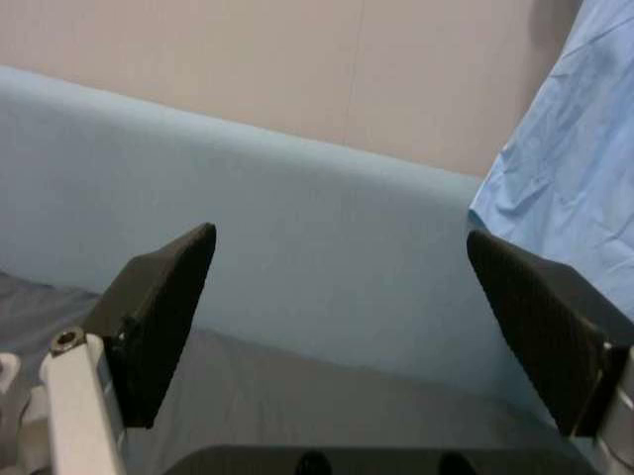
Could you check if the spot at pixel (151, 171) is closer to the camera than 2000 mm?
yep
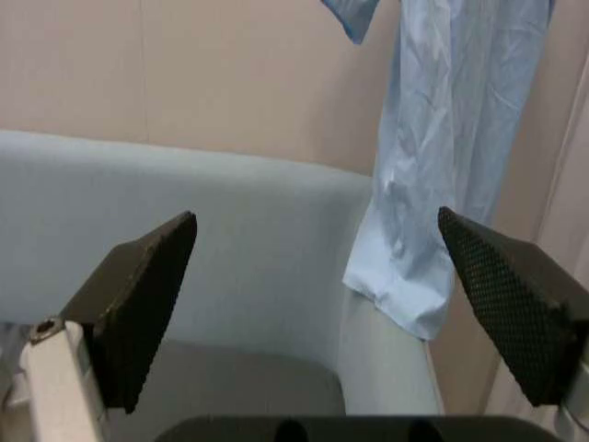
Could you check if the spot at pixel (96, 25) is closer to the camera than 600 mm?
nope
